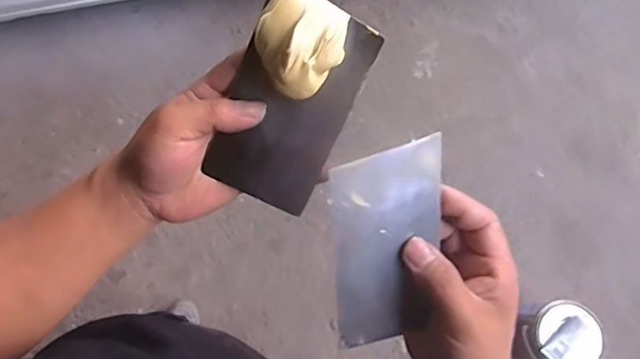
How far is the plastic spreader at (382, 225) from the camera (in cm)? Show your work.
Edges: (386, 149), (386, 339)
Real size ~ 12.1 cm
Size in the image = 339 - 149 = 190 px
Focal length ~ 530 px
Distance from the camera = focal length * real size / size in the image = 530 * 12.1 / 190 = 33.8 cm
